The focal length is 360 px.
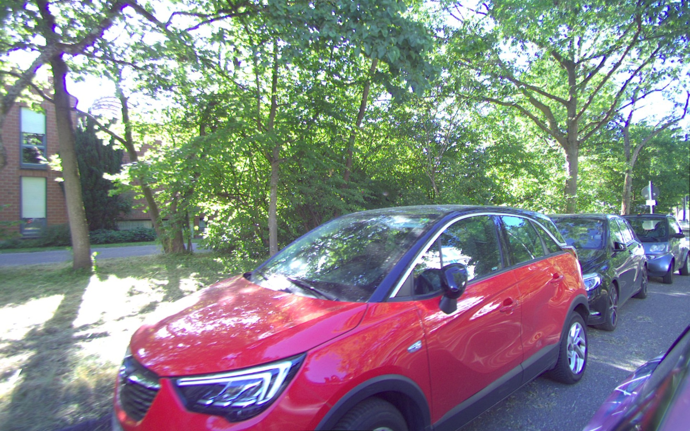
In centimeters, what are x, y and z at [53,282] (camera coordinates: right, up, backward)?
(-544, -130, -676)

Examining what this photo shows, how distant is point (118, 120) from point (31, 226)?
7.35m

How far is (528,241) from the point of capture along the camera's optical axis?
3133 mm

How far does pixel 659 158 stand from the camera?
24887 millimetres

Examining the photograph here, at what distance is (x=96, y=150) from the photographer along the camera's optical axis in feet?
51.7

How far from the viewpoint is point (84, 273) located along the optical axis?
7.54m

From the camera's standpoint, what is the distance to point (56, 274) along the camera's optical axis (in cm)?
735

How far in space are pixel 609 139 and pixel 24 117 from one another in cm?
3353

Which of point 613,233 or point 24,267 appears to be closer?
point 613,233

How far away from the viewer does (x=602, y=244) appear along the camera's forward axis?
5.13 m

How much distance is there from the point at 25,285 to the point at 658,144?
3336 centimetres

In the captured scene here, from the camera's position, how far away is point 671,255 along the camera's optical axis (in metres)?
7.82

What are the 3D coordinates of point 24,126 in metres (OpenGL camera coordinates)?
(-13.02, 3.36, -14.71)

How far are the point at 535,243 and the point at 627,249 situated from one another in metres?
3.43

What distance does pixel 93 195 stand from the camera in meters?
15.5

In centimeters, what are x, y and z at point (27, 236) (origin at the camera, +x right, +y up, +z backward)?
(-1284, -100, -1466)

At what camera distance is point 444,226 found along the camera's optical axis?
228 centimetres

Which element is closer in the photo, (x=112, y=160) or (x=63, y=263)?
(x=63, y=263)

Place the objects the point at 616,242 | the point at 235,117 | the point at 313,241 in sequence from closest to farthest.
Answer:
the point at 313,241
the point at 235,117
the point at 616,242

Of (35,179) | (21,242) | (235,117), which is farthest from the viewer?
(35,179)

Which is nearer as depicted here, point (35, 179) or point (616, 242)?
point (616, 242)

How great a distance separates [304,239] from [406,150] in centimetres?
1050

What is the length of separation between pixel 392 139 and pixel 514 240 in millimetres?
8496
